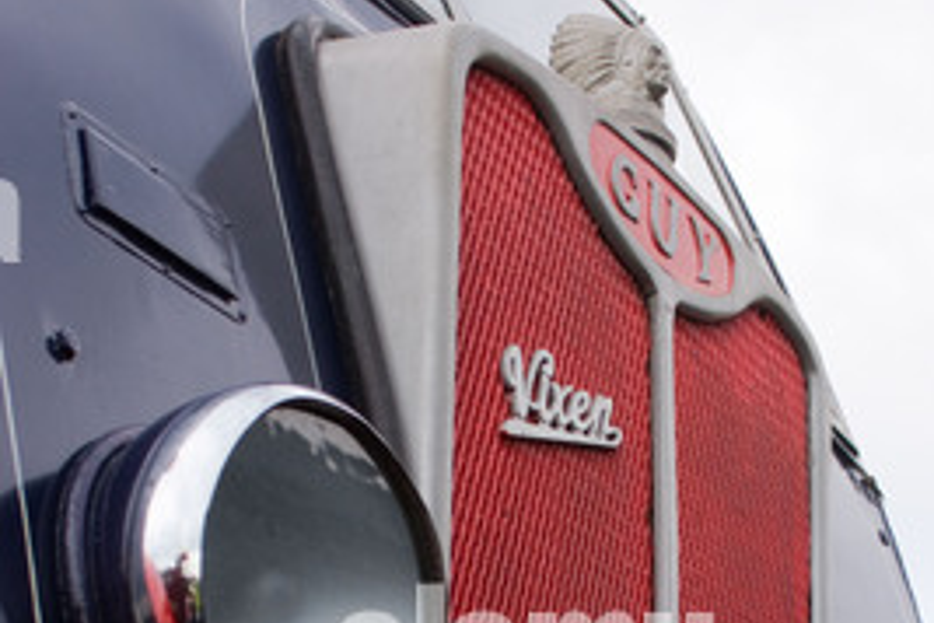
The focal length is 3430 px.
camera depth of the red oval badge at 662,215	237cm.
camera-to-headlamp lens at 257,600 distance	173cm.
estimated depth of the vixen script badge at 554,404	220cm.
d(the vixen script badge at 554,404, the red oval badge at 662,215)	24cm.
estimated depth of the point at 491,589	212cm.
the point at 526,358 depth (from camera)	219cm.
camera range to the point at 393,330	208cm.
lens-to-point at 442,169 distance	212cm.
